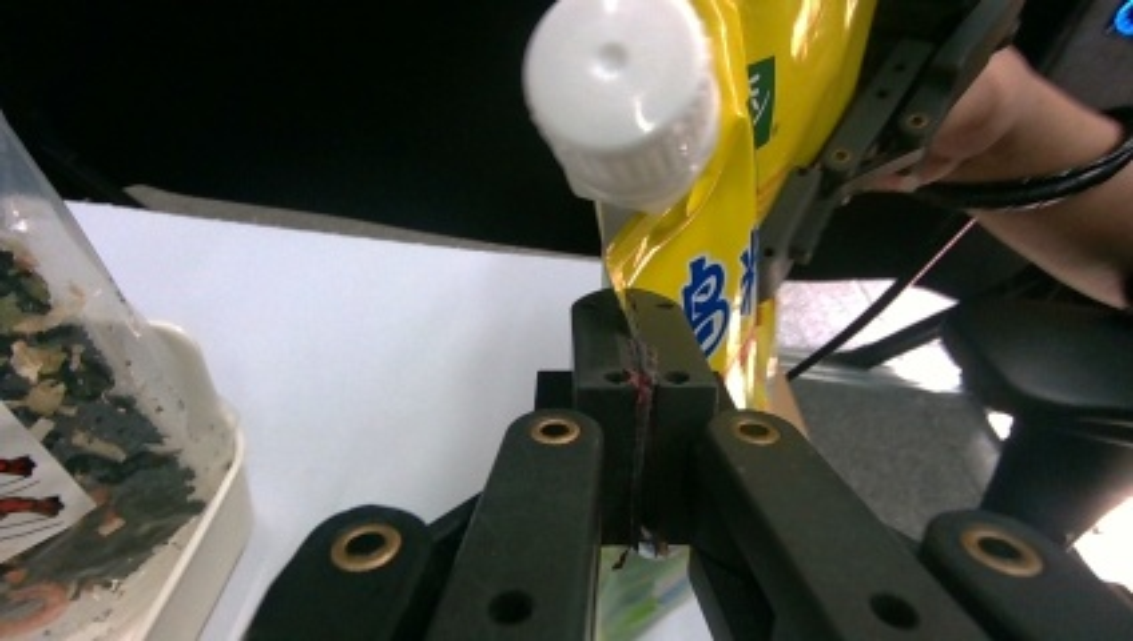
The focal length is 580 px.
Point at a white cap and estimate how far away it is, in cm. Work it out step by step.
Position in the image: (618, 81)
Edge pixels: (530, 106), (717, 106)
Size in pixels = 717 − 530 = 187 px
Actual size ≈ 3.0 cm
Depth = focal length × actual size / size in pixels = 580 × 3.0 / 187 = 9.3 cm
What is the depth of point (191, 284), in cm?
35.8
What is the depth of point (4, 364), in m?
0.146
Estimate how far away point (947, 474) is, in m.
1.196
